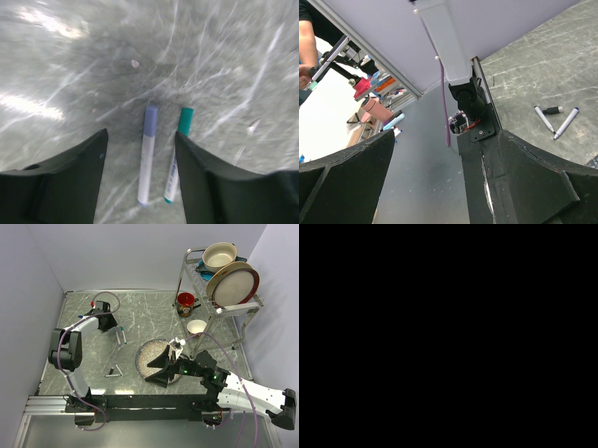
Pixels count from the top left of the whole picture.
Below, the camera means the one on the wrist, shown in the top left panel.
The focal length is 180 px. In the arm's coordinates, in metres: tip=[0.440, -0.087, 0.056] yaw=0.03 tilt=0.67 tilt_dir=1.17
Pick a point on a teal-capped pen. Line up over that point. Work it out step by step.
Teal-capped pen: pixel (171, 181)
Spot straight below the gripper: (130, 119)
Error right in the image ≈ 0.049 m
Error up in the image ≈ -0.085 m
Image right, in the arm's axes = (cos(yaw), sin(yaw)) = (cos(0.03), sin(0.03)) = (1.000, 0.030)
Image up, in the arm's axes = (-sin(yaw), cos(yaw)) = (-0.030, 1.000)
Move = error right · image right + error up · image up = 0.049 · (1.000, 0.030) + (-0.085) · (-0.030, 1.000) = (0.052, -0.084) m
New position = tip + move = (0.440, -0.087) + (0.052, -0.084) = (0.492, -0.171) m
Length of the move = √(0.052² + (-0.084)²) = 0.099 m
Already lined up (within 0.02 m)? 0.099 ≥ 0.02, so no
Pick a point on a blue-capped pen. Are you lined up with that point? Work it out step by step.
Blue-capped pen: pixel (148, 156)
Spot straight below the gripper: (130, 119)
Error right in the image ≈ 0.019 m
Error up in the image ≈ -0.045 m
Image right, in the arm's axes = (cos(yaw), sin(yaw)) = (cos(0.03), sin(0.03)) = (1.000, 0.030)
Image up, in the arm's axes = (-sin(yaw), cos(yaw)) = (-0.030, 1.000)
Move = error right · image right + error up · image up = 0.019 · (1.000, 0.030) + (-0.045) · (-0.030, 1.000) = (0.020, -0.044) m
New position = tip + move = (0.440, -0.087) + (0.020, -0.044) = (0.460, -0.131) m
Length of the move = √(0.020² + (-0.044)²) = 0.048 m
Lined up (within 0.02 m)? 0.048 ≥ 0.02, so no
